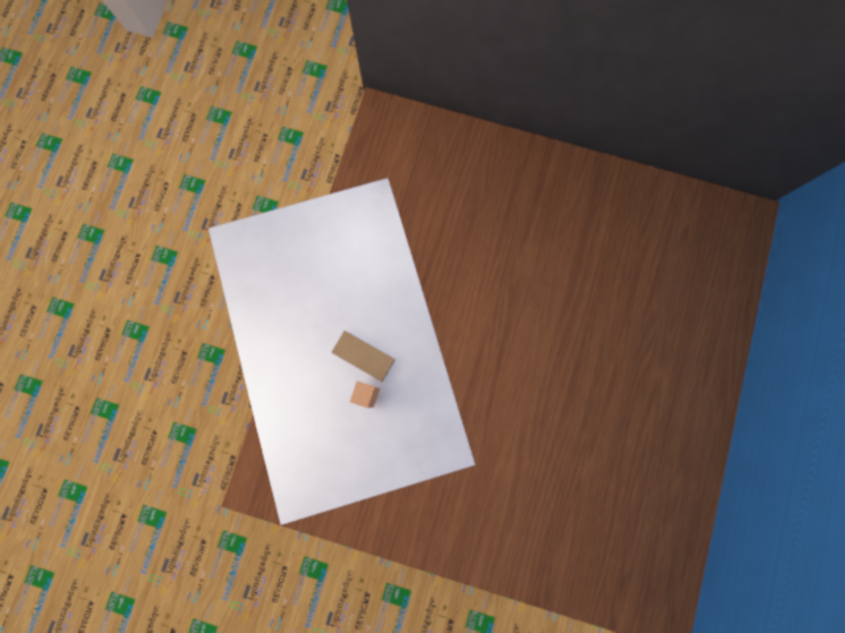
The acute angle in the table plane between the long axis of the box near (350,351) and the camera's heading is 60 deg.
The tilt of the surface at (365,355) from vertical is 90 deg.
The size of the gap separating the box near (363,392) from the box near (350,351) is 1.1 cm.
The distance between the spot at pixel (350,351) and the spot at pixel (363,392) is 11.8 cm.
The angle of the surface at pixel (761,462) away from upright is 0 deg.
